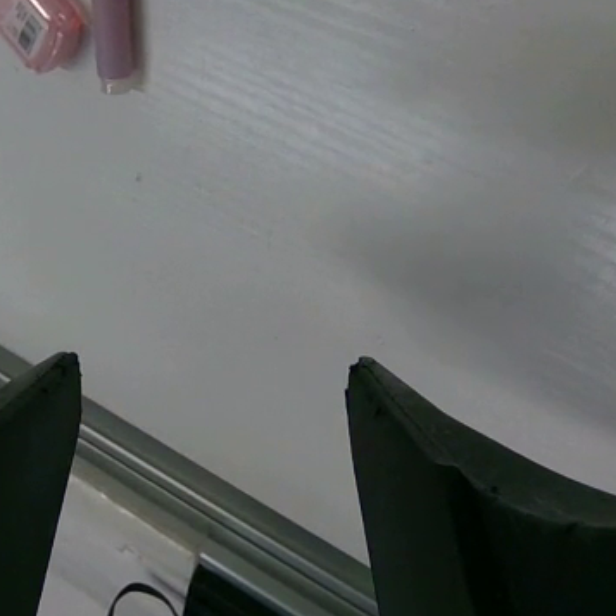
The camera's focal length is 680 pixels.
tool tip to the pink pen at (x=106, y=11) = 4.7 inches
